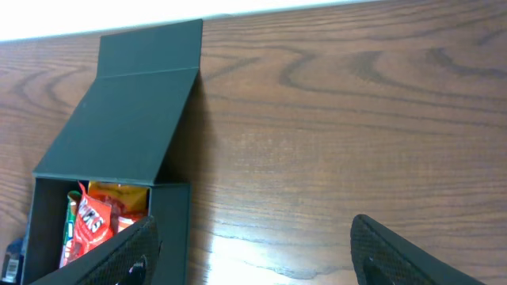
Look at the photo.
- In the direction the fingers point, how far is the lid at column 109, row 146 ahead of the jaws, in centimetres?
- Roughly 22.7 centimetres ahead of the tips.
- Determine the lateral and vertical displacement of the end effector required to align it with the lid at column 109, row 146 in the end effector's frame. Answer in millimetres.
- You'd move 186 millimetres to the left and 73 millimetres down.
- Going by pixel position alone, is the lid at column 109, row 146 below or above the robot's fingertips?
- In the shot, the lid at column 109, row 146 is above the robot's fingertips.
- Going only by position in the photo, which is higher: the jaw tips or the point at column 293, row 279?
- In the photo, the jaw tips appear higher than the point at column 293, row 279.
